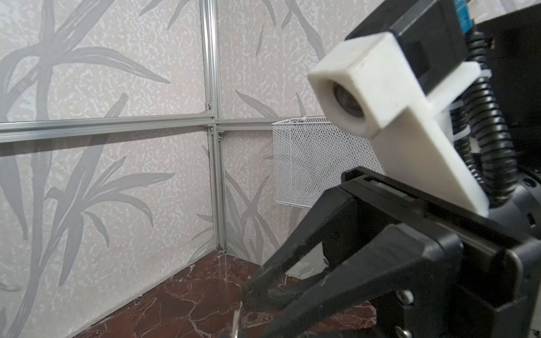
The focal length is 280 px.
### How far is point (468, 107) from where the picture was taken (cm)?
13.8

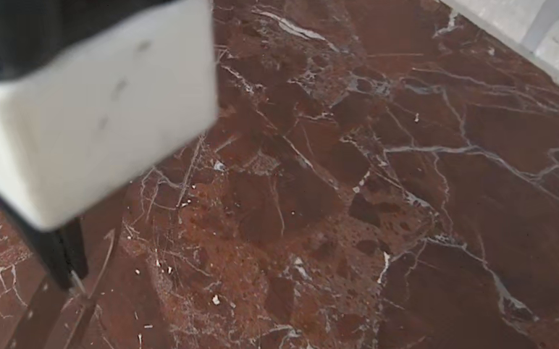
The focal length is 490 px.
### How far is point (410, 148) from where the picture was taken (cm)?
51.1

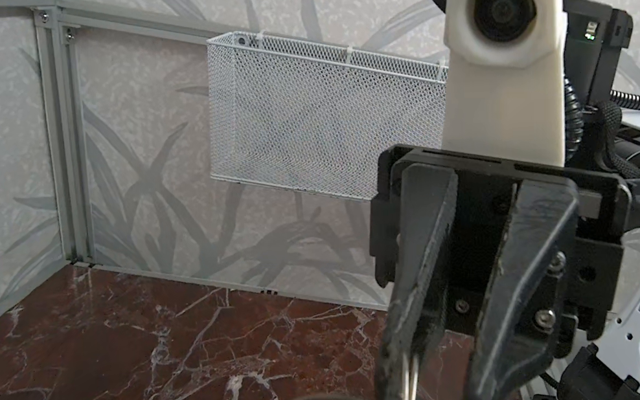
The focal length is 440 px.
### How far is point (574, 325) from where the picture was taken (cm)?
15.9

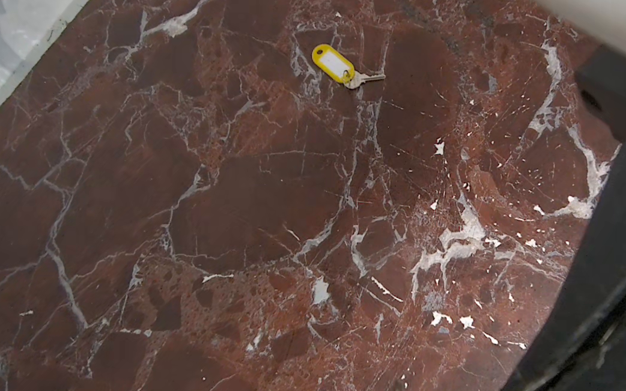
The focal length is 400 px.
### How far is point (445, 263) from where the picture was taken (cm)?
32.6

